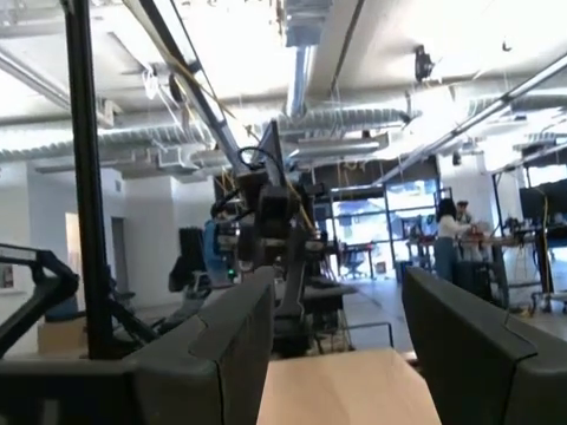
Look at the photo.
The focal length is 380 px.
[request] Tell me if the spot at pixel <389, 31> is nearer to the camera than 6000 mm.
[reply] Yes
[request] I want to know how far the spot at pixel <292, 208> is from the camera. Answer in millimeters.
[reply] 651
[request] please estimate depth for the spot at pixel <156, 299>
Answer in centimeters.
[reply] 512.6
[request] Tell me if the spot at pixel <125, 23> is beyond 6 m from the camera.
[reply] No
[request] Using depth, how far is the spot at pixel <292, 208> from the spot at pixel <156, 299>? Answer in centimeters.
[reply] 491.3
